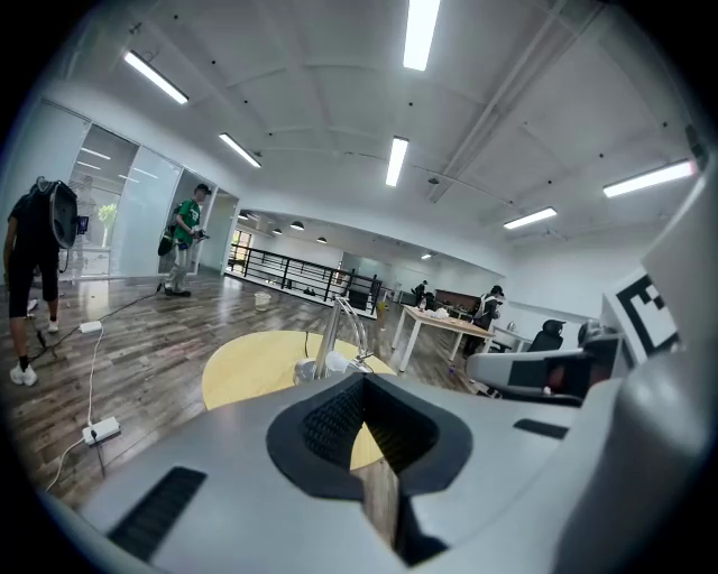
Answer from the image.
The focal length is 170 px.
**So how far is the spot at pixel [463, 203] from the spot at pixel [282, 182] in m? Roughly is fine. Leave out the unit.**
5.0

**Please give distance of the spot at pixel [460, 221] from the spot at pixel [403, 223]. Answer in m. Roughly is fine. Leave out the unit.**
1.6

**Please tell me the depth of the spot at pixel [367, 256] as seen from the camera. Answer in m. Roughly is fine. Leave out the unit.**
5.3

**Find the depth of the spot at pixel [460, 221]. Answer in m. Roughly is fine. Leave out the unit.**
4.0

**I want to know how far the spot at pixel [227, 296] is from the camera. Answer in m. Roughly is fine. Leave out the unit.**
2.8

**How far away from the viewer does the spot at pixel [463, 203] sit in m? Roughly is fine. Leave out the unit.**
3.6

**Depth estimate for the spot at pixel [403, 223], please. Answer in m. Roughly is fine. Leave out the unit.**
4.1

